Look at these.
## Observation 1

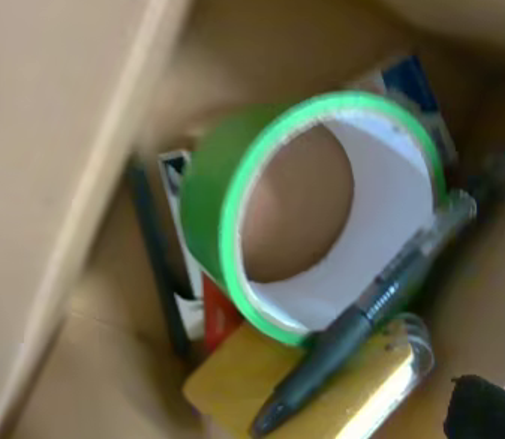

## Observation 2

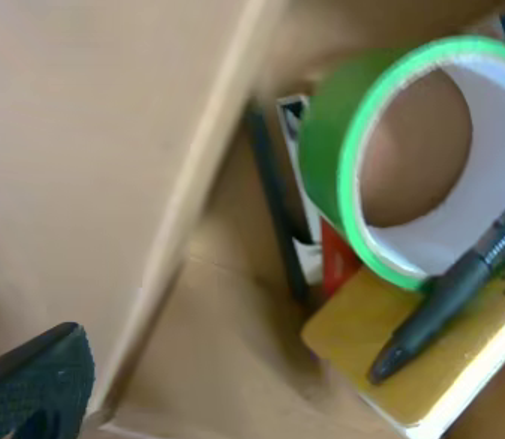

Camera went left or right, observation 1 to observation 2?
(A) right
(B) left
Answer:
(B)
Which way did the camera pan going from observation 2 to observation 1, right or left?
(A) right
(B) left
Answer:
(A)
